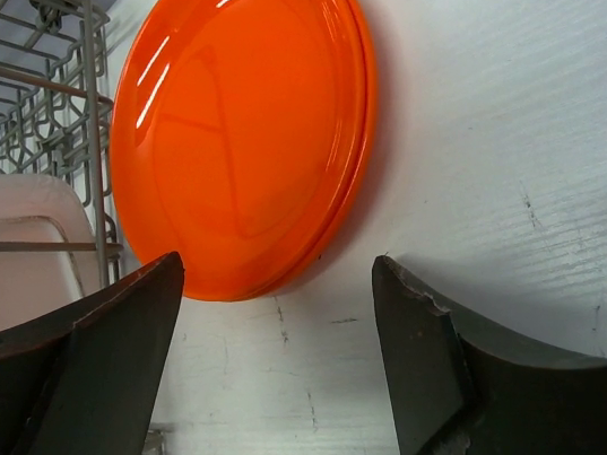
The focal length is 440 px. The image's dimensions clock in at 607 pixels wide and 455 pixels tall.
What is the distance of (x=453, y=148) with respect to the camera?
145 mm

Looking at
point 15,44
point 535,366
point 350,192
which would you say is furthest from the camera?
point 15,44

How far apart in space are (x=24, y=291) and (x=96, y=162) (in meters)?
0.073

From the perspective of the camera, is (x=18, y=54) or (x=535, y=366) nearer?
(x=535, y=366)

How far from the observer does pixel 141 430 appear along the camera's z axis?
112 millimetres

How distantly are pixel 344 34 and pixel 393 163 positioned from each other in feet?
0.156

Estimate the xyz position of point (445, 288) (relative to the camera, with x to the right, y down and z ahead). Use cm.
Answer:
(4.6, 2.0, 14.5)

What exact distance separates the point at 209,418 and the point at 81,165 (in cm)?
19.5

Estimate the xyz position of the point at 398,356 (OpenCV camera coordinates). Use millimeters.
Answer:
(25, 33, 116)

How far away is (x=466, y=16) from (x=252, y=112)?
89mm

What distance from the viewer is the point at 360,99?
146mm

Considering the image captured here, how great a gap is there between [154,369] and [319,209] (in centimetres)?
7.4

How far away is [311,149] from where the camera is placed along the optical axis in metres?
0.166

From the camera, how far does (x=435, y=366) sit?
8.6 centimetres

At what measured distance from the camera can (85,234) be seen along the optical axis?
228 mm

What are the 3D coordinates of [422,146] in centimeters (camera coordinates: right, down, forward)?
(4.1, -2.8, 15.2)

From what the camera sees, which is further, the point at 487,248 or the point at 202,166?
the point at 202,166

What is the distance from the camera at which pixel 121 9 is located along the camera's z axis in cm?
28.2

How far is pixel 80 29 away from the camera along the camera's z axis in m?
0.296

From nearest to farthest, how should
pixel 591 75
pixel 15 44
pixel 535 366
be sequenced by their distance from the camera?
pixel 535 366, pixel 591 75, pixel 15 44

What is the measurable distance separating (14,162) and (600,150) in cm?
41.5

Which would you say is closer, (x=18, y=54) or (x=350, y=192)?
(x=350, y=192)

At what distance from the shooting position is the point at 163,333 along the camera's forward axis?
12.8 centimetres
